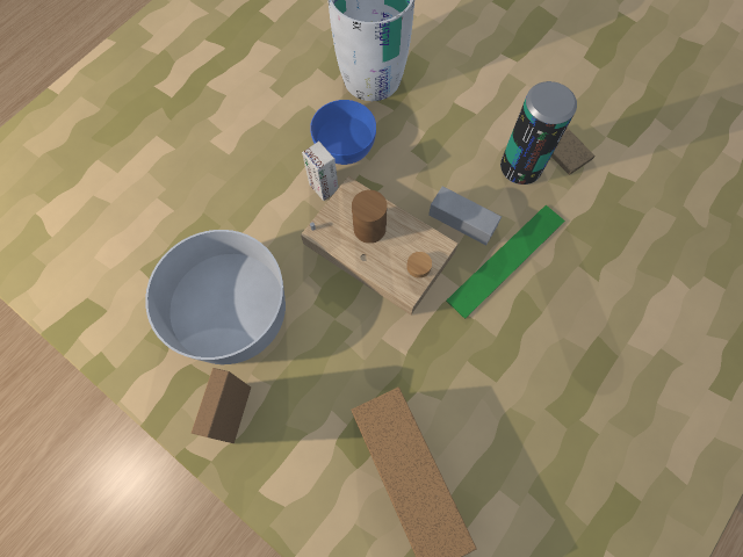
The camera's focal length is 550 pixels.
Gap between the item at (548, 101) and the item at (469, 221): 6.3 cm
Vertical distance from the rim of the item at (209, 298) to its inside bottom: 5.1 cm
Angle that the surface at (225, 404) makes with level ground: 90 degrees
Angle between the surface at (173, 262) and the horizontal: 84 degrees
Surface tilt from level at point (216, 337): 0 degrees
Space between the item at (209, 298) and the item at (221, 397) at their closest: 1.7 cm
